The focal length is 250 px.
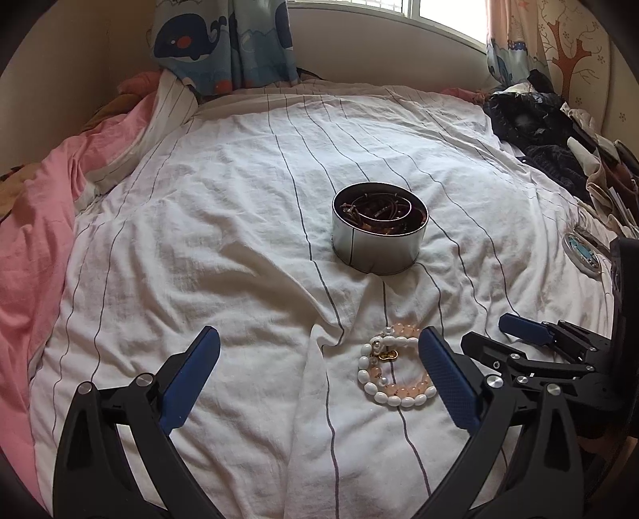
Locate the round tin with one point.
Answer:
[379, 228]

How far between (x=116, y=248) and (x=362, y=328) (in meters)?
0.269

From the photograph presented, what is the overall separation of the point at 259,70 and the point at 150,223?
0.775 metres

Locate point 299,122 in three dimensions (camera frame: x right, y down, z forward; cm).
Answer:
(-4.4, -34.1, 54.1)

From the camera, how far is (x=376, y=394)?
146mm

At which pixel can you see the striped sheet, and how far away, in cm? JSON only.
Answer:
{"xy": [223, 224], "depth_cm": 23.3}

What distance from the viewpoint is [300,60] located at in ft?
2.481

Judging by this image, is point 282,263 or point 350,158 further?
point 350,158

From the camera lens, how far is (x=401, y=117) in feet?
2.041

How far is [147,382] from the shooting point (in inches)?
2.39

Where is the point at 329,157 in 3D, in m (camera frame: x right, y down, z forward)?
(0.021, -0.183, 0.410)

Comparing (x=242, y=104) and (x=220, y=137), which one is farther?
(x=242, y=104)

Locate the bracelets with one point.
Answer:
(393,369)

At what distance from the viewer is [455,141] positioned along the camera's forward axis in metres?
0.533

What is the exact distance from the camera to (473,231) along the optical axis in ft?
0.815

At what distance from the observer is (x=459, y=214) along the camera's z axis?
0.273 meters

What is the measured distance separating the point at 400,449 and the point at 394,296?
12.4 centimetres

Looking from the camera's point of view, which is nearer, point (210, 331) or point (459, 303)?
point (210, 331)

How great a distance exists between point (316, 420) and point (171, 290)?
159mm

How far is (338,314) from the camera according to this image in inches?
7.06
